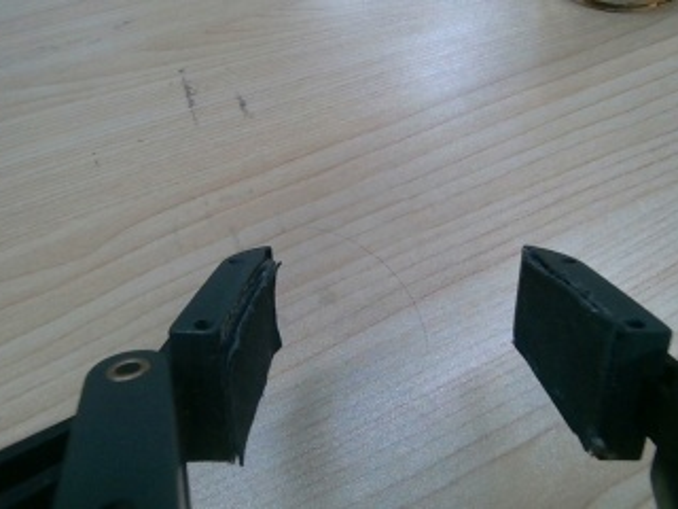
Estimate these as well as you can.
1. how far the surface at (229, 236) from the surface at (628, 77)
0.177 m
2. What distance is the surface at (229, 236) from the camera at?
0.162 m
3. quick q: the surface at (227, 45) under 0.12 m from the cam?
nope
4. Determine whether the surface at (282, 49) or the surface at (558, 143) is closer to the camera.
the surface at (558, 143)
5. Depth to the surface at (246, 206), please.
0.169 m
6. What's the depth of the surface at (291, 177) in this frame?
0.175 m
7. What's the distance from my viewpoint to the surface at (628, 77)?
0.191 m
